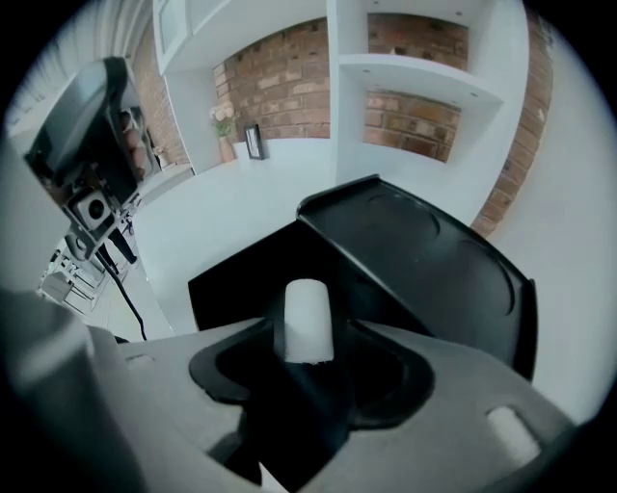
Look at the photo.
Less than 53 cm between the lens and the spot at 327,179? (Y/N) Y
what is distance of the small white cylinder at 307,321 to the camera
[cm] 10.1 cm
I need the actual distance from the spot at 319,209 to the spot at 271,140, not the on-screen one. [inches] 23.7 in
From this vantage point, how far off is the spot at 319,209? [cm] 14.4 cm
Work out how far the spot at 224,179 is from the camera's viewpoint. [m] 0.468 m
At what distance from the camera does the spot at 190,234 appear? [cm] 25.8 cm
